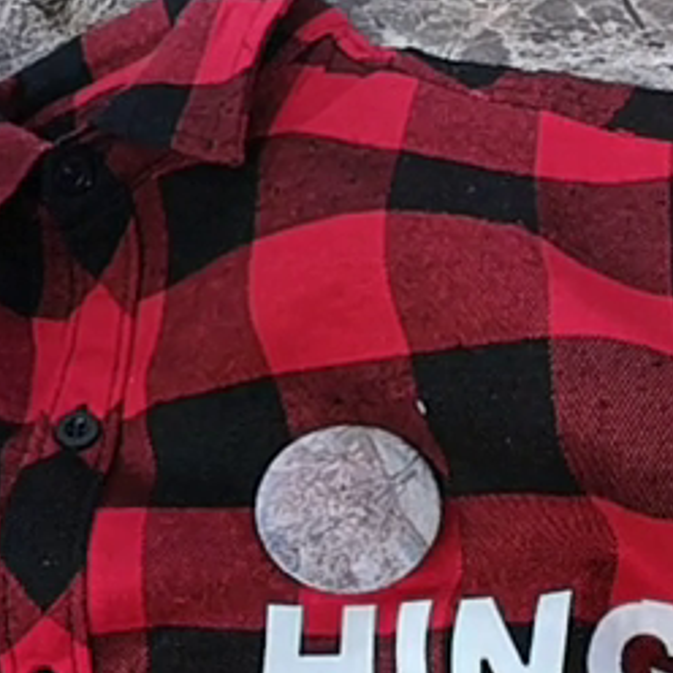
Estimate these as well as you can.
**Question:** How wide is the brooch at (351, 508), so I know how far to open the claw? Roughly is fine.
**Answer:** Approx. 4 centimetres.

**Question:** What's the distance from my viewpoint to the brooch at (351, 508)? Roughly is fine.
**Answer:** Approx. 21 centimetres.

